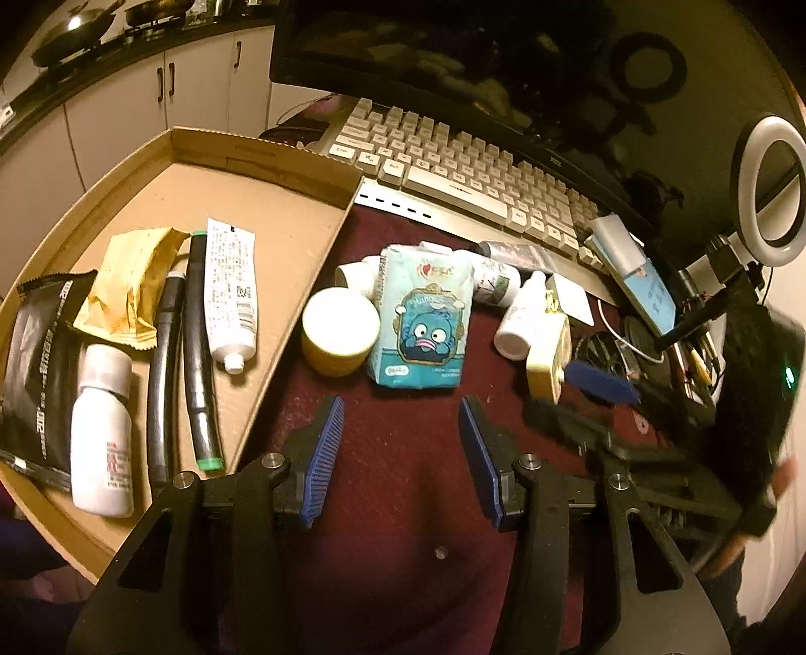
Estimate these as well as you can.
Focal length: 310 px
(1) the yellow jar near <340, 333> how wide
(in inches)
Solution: Approx. 1.5 inches.
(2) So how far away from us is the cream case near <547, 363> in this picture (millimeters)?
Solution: Approx. 181 millimeters.
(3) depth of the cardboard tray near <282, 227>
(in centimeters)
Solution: Approx. 21.0 centimeters.
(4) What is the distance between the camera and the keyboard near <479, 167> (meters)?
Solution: Approx. 0.293 meters.
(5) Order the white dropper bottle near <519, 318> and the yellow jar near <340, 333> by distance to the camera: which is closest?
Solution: The yellow jar.
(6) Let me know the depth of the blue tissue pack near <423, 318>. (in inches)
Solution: Approx. 6.6 inches.
